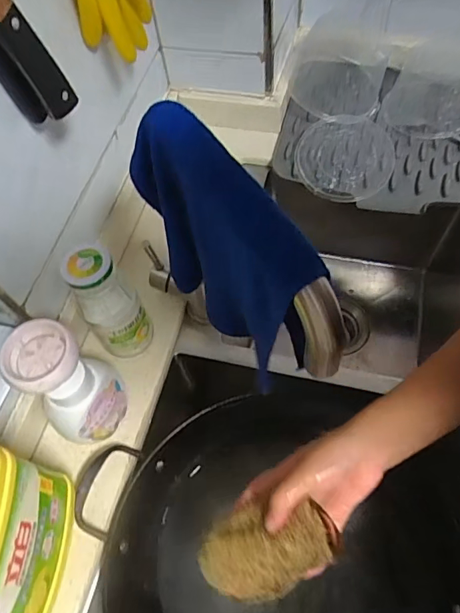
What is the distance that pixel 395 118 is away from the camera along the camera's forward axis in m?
0.734

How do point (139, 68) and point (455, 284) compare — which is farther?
point (455, 284)

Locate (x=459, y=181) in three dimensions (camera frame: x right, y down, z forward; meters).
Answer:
(0.331, -0.181, 0.669)

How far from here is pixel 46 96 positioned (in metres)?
0.398

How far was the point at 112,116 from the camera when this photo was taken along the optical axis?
1.927 ft

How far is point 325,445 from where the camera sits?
394 millimetres

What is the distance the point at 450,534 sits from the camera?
478 millimetres

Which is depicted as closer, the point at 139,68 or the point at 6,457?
the point at 6,457

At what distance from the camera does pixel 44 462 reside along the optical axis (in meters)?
0.520

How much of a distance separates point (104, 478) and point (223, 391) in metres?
0.230

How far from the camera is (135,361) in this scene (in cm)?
57.3

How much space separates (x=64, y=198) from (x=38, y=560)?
371mm

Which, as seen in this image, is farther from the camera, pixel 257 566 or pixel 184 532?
pixel 184 532

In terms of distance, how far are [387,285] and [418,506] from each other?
0.444 meters

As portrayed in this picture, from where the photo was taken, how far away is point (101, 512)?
19.34 inches

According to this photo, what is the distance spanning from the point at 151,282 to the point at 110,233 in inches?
4.14

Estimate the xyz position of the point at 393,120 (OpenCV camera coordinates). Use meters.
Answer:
(0.259, -0.294, 0.733)

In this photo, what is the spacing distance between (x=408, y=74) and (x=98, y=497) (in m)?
0.764

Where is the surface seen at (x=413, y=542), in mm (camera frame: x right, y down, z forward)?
(195, 251, 489)

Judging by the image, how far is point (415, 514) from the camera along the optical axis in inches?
19.83

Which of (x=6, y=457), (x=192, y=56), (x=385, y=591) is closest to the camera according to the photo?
(x=6, y=457)

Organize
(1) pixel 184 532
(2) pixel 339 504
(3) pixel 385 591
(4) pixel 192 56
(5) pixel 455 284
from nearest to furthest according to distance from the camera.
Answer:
(2) pixel 339 504
(3) pixel 385 591
(1) pixel 184 532
(4) pixel 192 56
(5) pixel 455 284

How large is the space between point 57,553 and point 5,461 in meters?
0.127
